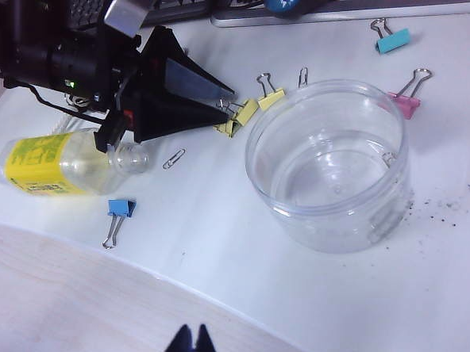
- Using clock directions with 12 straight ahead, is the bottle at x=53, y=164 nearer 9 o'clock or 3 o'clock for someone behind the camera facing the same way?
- 9 o'clock.
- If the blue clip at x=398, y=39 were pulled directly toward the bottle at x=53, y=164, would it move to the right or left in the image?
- Left.
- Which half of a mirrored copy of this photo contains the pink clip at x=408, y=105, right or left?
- Left.
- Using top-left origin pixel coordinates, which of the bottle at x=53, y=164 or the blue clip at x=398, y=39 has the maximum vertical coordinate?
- The bottle.
